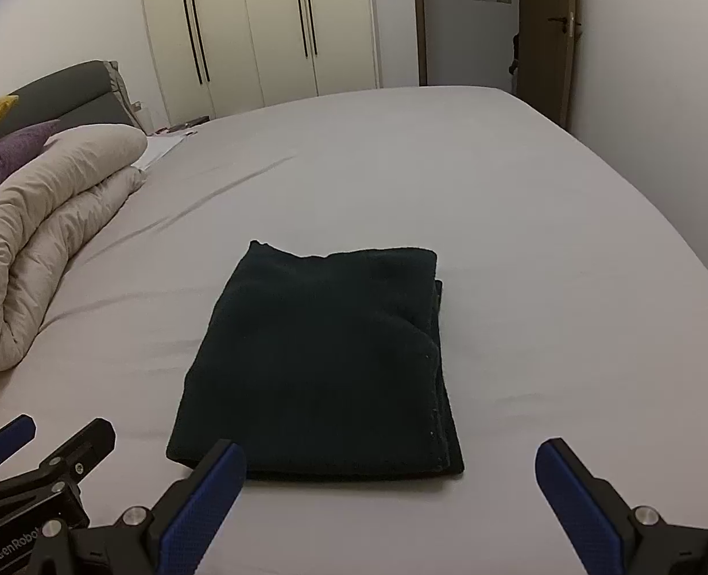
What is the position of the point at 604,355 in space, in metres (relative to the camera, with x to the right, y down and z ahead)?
(0.238, 0.058, 0.270)

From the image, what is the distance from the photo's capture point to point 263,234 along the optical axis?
537 mm

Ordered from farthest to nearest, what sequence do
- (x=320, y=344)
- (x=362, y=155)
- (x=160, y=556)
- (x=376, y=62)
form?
(x=376, y=62), (x=362, y=155), (x=320, y=344), (x=160, y=556)

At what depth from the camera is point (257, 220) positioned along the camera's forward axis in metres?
0.58

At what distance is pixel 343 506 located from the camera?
0.22 metres

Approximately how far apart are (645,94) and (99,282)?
7.407 ft

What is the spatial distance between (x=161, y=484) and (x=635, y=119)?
2246mm

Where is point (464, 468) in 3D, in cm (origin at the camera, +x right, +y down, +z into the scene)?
(7.8, 12.9, 22.1)

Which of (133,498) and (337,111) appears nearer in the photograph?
(133,498)

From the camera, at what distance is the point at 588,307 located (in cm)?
31.9

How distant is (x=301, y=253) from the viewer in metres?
0.47

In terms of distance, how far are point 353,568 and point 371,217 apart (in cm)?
44.2

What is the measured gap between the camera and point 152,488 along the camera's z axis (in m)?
0.25

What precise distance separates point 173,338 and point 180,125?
2.32m

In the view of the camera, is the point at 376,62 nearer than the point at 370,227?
No

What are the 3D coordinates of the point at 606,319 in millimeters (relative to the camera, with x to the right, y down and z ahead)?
(265, 26, 303)

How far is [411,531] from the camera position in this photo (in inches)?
7.59

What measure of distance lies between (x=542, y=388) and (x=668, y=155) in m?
1.74

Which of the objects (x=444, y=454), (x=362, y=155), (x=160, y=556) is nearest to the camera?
(x=160, y=556)

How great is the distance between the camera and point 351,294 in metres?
0.33

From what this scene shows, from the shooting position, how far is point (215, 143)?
1.17m

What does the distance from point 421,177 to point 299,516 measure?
55.8 cm
